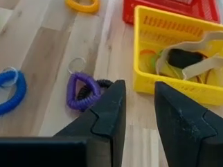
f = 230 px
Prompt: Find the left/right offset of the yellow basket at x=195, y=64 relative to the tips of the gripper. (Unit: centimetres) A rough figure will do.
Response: 9 right

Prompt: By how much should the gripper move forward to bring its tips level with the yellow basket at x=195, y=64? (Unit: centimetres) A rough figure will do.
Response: 19

